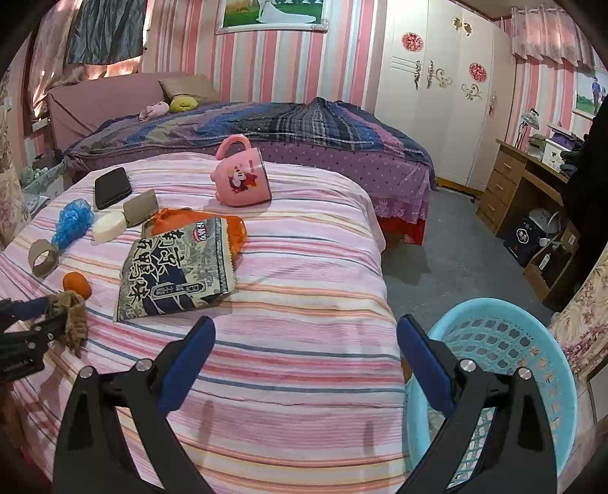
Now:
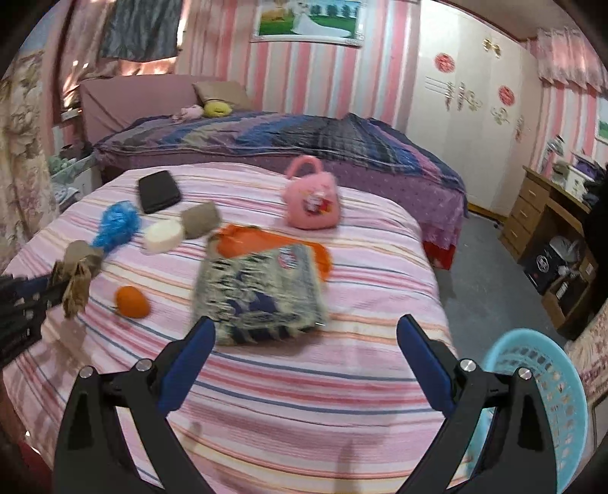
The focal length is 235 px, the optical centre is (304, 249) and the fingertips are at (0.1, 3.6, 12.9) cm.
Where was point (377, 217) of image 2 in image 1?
[315, 189]
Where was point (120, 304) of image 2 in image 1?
[65, 288]
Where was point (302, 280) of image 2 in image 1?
[212, 251]
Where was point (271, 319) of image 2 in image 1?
[177, 289]
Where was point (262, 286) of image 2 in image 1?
[175, 260]
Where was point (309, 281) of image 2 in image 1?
[219, 252]
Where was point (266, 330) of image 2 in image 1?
[172, 300]
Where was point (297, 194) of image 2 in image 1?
[225, 173]
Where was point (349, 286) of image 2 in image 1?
[267, 256]
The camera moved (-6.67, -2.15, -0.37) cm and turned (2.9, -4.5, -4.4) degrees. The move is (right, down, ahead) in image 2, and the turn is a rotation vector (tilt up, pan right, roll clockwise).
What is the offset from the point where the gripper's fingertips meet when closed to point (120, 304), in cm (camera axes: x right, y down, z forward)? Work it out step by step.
Same point in image 1: (65, 288)
Lens distortion: too large to triangulate
Depth ~ 16.4 cm
Right of the camera ~ -17.1 cm
Down from the camera ~ 5.1 cm
From the fingertips = (right, down, depth) - fingertips = (-17.1, 5.1, 16.4) - (0.1, 3.6, 12.9) = (-17.2, 1.5, 3.5) cm
Between the fingers? no
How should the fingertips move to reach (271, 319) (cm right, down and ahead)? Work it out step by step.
Same point in image 1: (177, 289)
Lens distortion: too large to triangulate
Depth ~ 17.9 cm
Right of the camera ~ -2.6 cm
Down from the camera ~ 5.5 cm
From the fingertips = (right, down, depth) - fingertips = (-2.6, 5.5, 17.9) - (0.1, 3.6, 12.9) = (-2.7, 1.9, 5.0) cm
Between the fingers? no
